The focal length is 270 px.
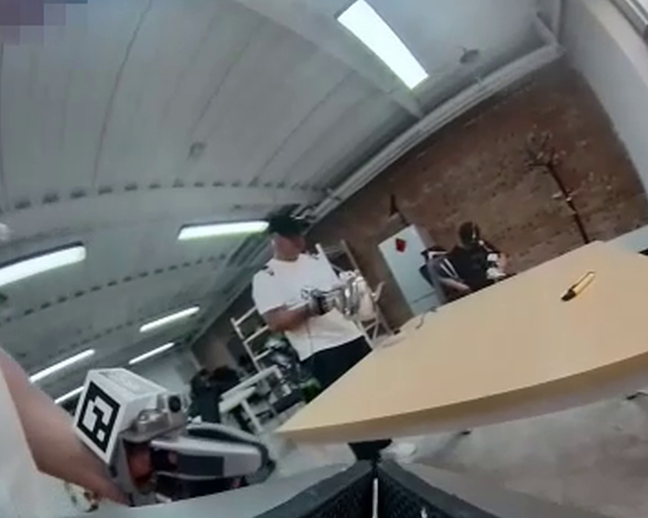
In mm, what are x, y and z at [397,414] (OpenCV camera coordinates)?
(126, 272, 420)

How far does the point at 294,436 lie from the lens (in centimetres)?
60.8

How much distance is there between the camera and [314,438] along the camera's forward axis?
561 mm

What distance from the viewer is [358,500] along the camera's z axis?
0.069 m

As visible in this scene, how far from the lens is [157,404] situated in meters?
0.218

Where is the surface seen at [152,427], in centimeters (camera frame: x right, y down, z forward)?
(-15.8, 13.7, 19.8)

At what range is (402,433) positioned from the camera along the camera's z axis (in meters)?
0.411

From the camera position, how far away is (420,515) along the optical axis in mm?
53

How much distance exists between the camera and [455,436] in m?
1.107

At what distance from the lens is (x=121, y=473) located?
0.555 feet

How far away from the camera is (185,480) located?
0.182 metres

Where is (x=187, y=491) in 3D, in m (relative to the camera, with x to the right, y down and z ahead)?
(-0.133, 0.197, 0.182)
